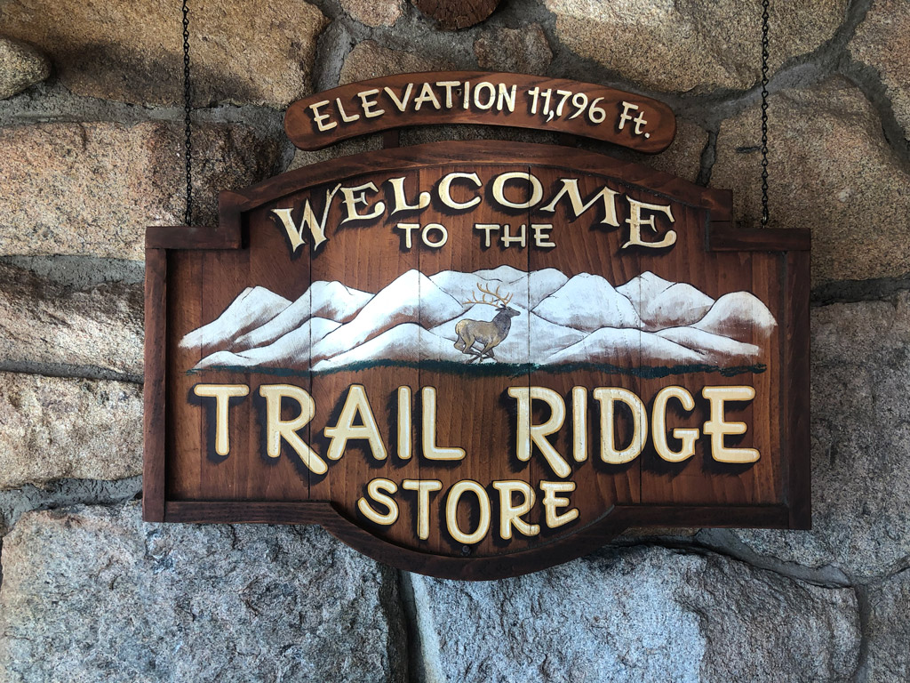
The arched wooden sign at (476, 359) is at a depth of 1.31 meters.
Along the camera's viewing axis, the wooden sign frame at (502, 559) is 1.28 meters out.
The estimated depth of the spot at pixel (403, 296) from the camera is 1.32 meters.
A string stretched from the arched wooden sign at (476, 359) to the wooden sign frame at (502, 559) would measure 0.32 meters.
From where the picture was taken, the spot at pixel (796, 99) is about 1.41 meters away.
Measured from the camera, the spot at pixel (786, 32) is 1.42 meters away.
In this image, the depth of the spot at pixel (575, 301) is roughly 1.31 meters.
